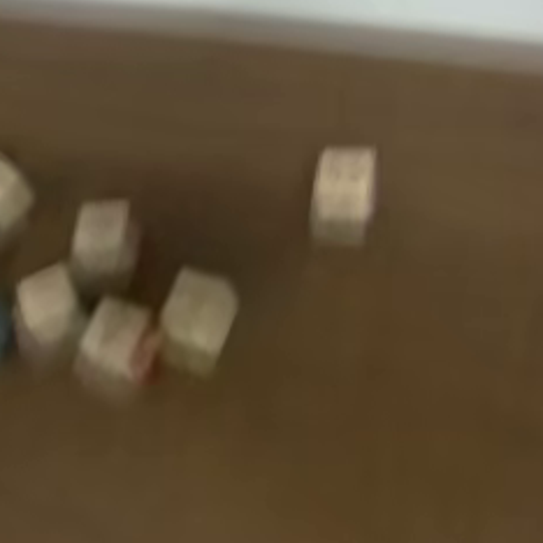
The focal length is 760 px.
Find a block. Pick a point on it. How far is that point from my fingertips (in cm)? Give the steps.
Where the fingertips would meet: at (198, 482), depth ≈ 9.5 cm
Block: at (198, 312), depth ≈ 40.6 cm
Forward = object depth − fingertip depth = 40.6 − 9.5 = 31.1 cm
Right of the fingertips ≈ -0.1 cm
Down from the fingertips ≈ 2.2 cm
Distance = √(forward² + right² + down²) = √(31.1² + (-0.1)² + 2.2²) = 31.2 cm
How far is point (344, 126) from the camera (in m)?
0.498
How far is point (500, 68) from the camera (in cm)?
50.0
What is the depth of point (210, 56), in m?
0.562
